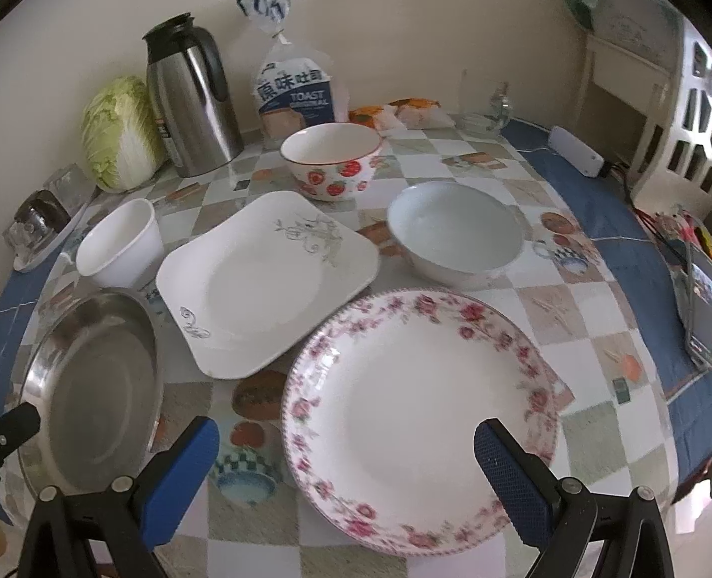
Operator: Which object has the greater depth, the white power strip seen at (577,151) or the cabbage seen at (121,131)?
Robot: I think the white power strip.
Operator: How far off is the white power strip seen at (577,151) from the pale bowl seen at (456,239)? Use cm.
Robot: Looks like 40.4 centimeters.
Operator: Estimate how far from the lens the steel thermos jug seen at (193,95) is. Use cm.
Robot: About 34.3 centimeters.
